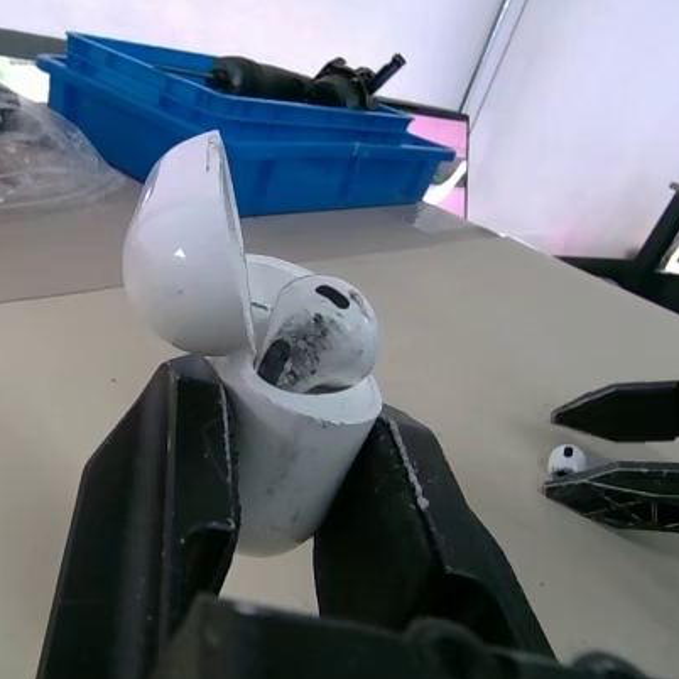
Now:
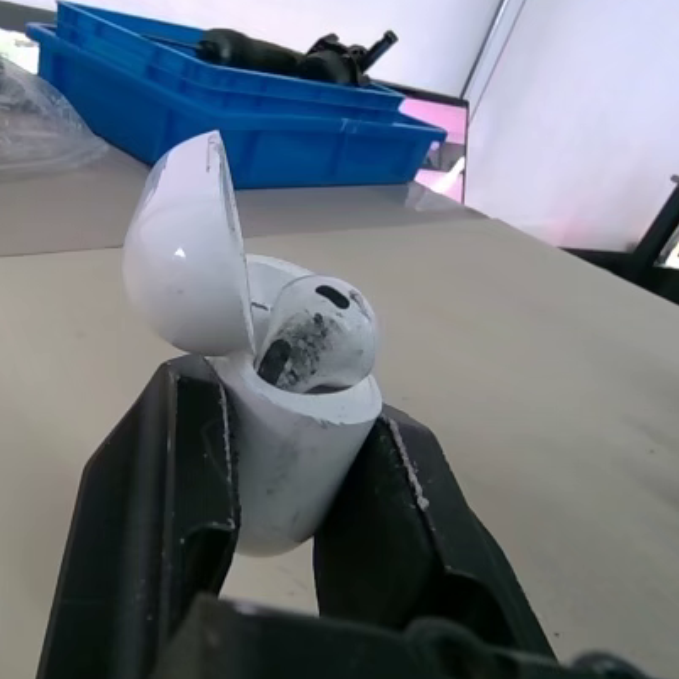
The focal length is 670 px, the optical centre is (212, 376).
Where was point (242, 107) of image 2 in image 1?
[256, 135]
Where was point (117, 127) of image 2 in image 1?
[131, 157]
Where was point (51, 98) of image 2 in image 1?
[67, 133]
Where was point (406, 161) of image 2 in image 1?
[415, 181]
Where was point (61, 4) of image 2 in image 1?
[71, 35]
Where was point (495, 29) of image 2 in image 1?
[493, 43]
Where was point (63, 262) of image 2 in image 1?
[89, 303]
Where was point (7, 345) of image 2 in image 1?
[43, 396]
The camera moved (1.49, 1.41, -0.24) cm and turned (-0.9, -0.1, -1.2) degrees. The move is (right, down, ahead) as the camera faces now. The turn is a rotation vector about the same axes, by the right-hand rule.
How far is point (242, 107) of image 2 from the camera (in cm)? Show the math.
In image 1: (256, 135)
Lens distortion: small
Without the rotation = (256, 135) rotated by (0.9, 0.1, 1.2) degrees = (263, 124)
Parallax in x = 263 - 242 = 21 px
Pixels from centre = 263 - 212 = 51 px
Depth = (focal length * move right - pixels from centre * move ahead) / parallax = (670 * 1.49 - 51 * (-0.24)) / 21 = (998.3 - (-12.24)) / 21 = 1010.54 / 21 = 48.1 cm
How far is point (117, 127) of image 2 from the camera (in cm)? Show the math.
In image 1: (131, 157)
Lens distortion: small
Without the rotation = (131, 157) rotated by (0.9, 0.1, 1.2) degrees = (136, 144)
Parallax in x = 136 - 117 = 19 px
Pixels from centre = 136 - 212 = -76 px
Depth = (focal length * move right - pixels from centre * move ahead) / parallax = (670 * 1.49 - (-76) * (-0.24)) / 19 = (998.3 - 18.24) / 19 = 980.06 / 19 = 51.6 cm
